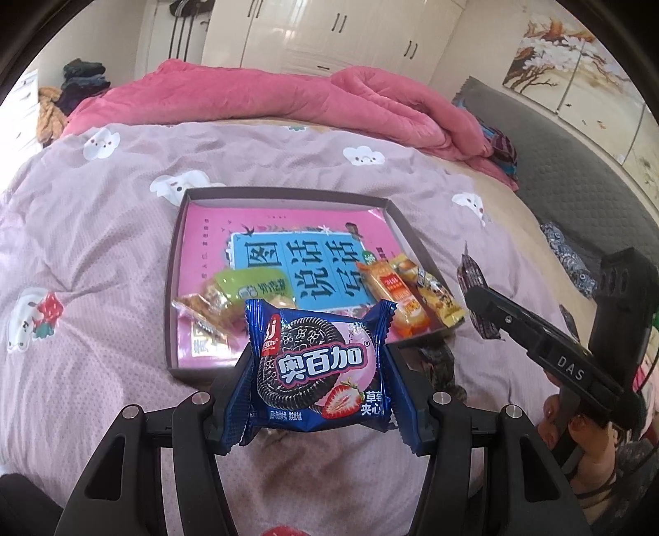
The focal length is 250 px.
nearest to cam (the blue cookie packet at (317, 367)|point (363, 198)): the blue cookie packet at (317, 367)
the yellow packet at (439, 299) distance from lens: 264 millimeters
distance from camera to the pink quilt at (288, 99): 578 millimeters
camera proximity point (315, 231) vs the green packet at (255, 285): the green packet at (255, 285)
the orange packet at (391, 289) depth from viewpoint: 266 millimeters
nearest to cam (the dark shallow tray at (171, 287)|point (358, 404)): point (358, 404)
